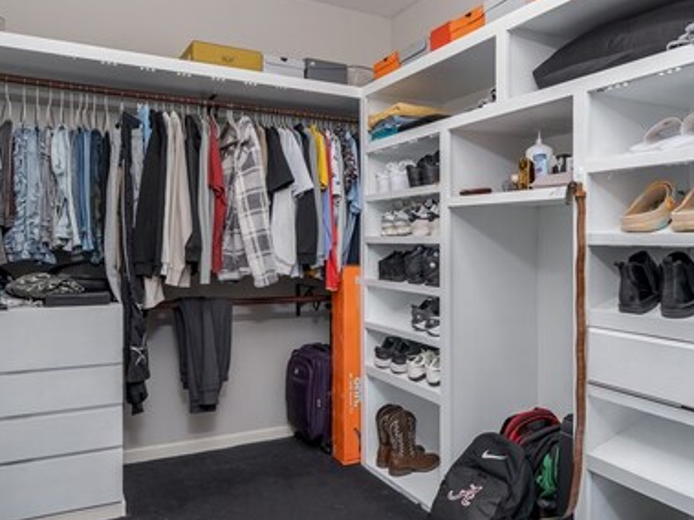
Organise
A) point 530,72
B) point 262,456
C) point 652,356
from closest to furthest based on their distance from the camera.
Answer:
point 652,356, point 530,72, point 262,456

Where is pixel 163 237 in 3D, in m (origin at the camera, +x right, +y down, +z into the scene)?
(-0.82, -0.11, 2.44)

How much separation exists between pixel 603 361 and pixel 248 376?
2076 millimetres

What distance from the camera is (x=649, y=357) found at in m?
1.49

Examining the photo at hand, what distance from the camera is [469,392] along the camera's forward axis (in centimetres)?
230

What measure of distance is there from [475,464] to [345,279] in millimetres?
1126

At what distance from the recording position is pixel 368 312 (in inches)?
112

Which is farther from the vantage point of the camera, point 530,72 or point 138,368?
point 138,368

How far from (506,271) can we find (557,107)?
798 mm

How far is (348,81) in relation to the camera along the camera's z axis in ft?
9.70

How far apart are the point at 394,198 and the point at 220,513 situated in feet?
5.29

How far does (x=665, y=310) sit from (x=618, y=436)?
0.48 meters

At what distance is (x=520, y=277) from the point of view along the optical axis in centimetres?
243

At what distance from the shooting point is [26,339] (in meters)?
2.14

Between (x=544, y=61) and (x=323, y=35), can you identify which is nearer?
(x=544, y=61)

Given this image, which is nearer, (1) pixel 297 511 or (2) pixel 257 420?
(1) pixel 297 511

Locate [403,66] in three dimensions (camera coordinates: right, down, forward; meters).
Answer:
(0.27, -0.91, 2.53)

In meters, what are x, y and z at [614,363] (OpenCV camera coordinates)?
(0.77, 0.30, 1.59)

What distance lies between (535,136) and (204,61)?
1.58m

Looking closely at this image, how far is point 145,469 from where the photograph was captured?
2.80 meters

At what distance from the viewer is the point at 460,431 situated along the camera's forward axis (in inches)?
89.4

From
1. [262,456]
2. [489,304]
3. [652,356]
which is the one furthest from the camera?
[262,456]

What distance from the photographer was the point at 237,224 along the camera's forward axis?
103 inches
